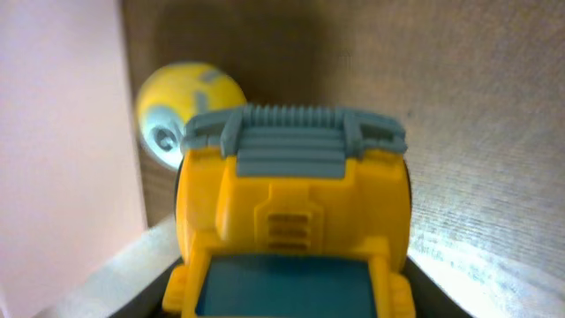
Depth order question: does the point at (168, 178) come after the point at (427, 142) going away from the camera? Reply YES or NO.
YES

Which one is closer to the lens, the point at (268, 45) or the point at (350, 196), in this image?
Between the point at (268, 45) and the point at (350, 196), the lens is nearest to the point at (350, 196).

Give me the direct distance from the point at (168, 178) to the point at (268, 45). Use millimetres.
The real-world distance between the point at (168, 178) and the point at (268, 45) is approximately 127mm.

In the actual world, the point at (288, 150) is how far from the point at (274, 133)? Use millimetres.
The Euclidean distance from the point at (288, 150) to the point at (274, 133) measures 6mm.

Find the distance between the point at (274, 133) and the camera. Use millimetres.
The picture puts the point at (274, 133) at a depth of 69mm.

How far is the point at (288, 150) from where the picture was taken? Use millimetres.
In this image, the depth of the point at (288, 150) is roughly 66mm.

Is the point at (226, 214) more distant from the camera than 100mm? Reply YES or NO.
NO

